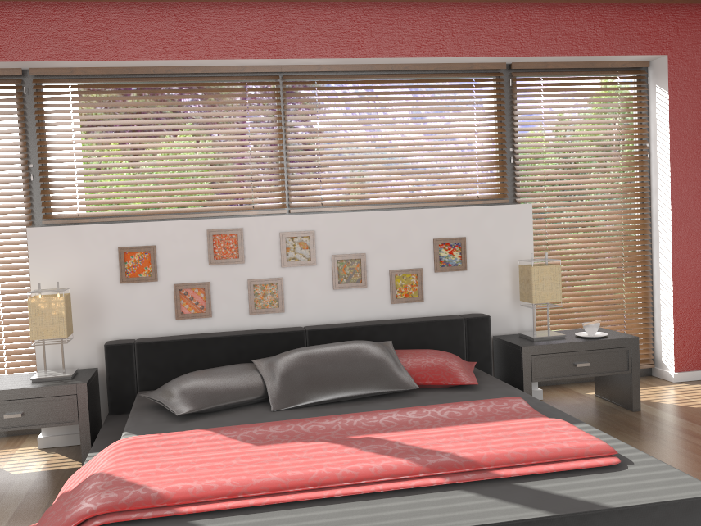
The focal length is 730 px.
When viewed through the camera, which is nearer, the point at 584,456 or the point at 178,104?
the point at 584,456

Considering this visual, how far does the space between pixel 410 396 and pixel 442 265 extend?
1.10 m

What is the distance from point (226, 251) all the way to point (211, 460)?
1788 millimetres

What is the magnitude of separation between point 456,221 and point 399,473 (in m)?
2.29

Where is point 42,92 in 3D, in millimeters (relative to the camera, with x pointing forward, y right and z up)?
(4089, -1757, 969)

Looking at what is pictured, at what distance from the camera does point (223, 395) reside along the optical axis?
3.31 m

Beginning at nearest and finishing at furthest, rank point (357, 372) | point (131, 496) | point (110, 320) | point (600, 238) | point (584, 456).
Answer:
point (131, 496) → point (584, 456) → point (357, 372) → point (110, 320) → point (600, 238)

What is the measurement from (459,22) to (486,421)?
2.56 meters

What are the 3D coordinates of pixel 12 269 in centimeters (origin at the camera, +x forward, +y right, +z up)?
(408, -193, -4)

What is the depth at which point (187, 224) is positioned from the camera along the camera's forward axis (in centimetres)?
401

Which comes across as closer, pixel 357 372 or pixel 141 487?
pixel 141 487

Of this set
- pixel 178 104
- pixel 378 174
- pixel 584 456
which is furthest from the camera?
pixel 378 174

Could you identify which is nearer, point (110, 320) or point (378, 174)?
point (110, 320)

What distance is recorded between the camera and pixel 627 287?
4966 mm

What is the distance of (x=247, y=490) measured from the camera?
7.21ft

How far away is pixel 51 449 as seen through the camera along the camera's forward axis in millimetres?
3873

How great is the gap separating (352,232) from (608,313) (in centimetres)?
189

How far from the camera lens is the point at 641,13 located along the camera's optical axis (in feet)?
15.2

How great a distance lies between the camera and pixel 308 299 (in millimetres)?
4176

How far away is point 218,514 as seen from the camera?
2125 mm

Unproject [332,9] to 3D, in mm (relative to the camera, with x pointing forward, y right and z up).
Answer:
(4226, -103, 1474)

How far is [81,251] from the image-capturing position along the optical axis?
12.8ft

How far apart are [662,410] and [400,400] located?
172cm
